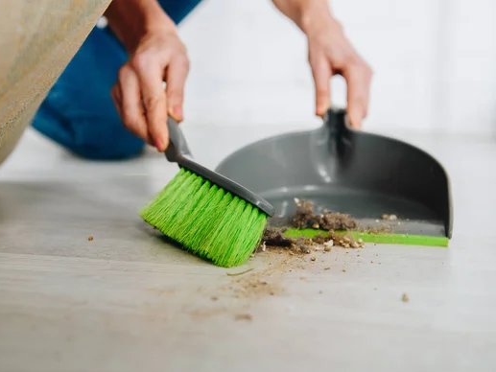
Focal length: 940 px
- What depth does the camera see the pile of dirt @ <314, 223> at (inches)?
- 33.5 inches
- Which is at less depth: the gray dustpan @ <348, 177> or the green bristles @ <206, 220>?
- The green bristles
